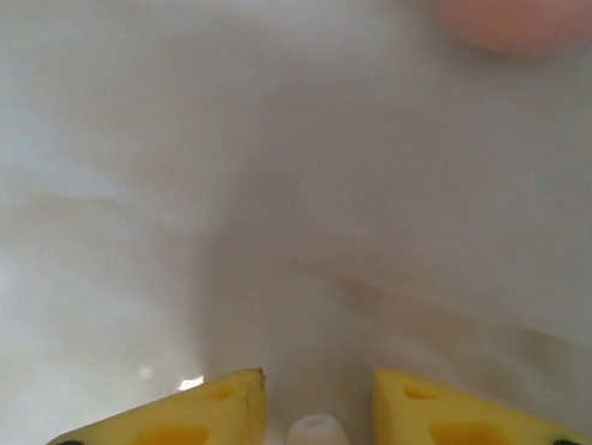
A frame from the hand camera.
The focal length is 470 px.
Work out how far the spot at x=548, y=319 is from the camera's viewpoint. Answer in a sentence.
From the lens, the spot at x=548, y=319 is about 3.4in away.
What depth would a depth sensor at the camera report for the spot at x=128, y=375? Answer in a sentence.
The range from the camera to the spot at x=128, y=375 is 4.0in.
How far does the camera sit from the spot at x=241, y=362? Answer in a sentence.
Seen from the camera, the spot at x=241, y=362 lies at a depth of 3.8in.
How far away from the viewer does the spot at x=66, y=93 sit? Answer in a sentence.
From where the picture was taken, the spot at x=66, y=93 is about 3.8in away.
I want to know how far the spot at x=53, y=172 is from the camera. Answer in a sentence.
Seen from the camera, the spot at x=53, y=172 lies at a depth of 3.9in.
